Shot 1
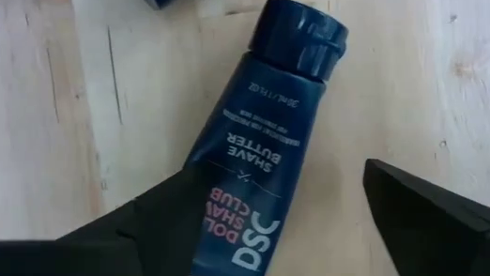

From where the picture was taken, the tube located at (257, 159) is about 0.092 metres away.
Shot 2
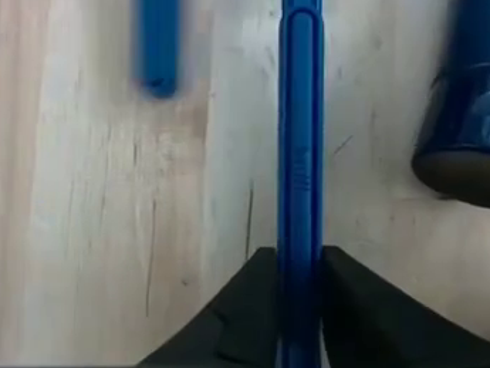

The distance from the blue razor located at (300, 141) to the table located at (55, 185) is 0.060 metres.
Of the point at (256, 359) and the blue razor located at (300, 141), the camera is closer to the point at (256, 359).
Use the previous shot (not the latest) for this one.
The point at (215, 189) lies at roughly 0.094 metres from the camera.
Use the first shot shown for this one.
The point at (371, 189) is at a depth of 0.100 metres.
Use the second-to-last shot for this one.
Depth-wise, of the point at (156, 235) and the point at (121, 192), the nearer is the point at (156, 235).
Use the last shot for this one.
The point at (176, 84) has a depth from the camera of 0.113 metres.
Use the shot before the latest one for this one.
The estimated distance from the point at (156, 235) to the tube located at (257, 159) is 0.037 metres.
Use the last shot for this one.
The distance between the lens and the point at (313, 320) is 0.096 metres.
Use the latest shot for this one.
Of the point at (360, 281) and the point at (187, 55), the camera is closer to the point at (360, 281).
